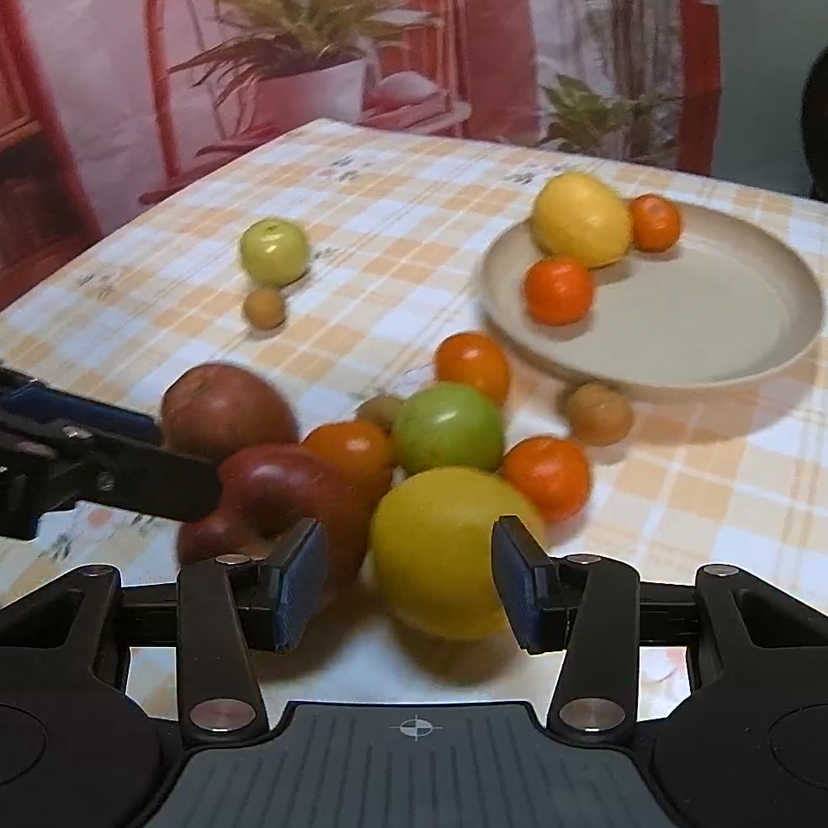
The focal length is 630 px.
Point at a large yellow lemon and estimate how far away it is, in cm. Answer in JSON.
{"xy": [451, 549], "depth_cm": 18.4}
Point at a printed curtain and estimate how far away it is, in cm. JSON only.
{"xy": [270, 7], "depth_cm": 65.4}
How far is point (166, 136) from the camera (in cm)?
70.7
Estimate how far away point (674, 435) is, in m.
0.27
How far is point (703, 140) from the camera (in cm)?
98.6
